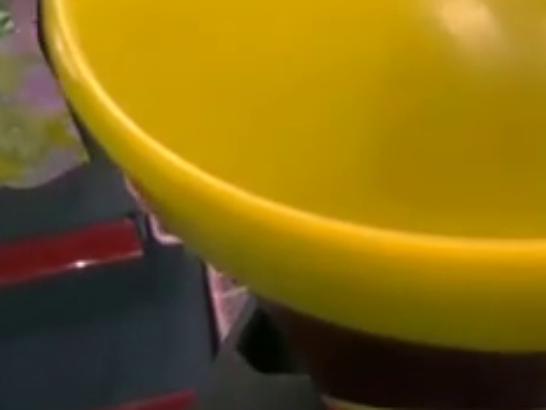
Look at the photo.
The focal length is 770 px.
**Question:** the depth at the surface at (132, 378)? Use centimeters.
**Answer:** 113.2cm.

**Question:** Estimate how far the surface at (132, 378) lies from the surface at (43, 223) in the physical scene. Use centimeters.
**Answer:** 40.2cm.

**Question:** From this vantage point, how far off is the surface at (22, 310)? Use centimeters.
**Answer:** 118.3cm.

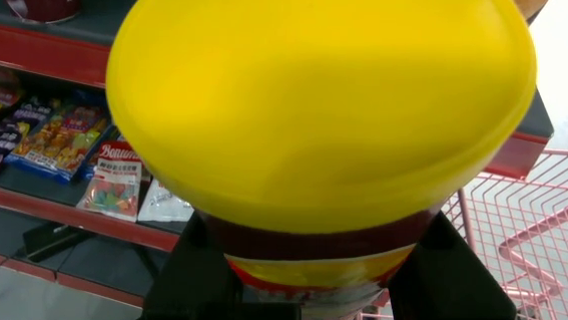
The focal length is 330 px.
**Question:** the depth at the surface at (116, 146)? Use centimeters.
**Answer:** 70.7cm.

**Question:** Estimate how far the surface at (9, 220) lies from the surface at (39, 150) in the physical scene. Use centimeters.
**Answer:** 51.9cm.

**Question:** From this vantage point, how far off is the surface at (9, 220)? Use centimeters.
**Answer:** 102.7cm.

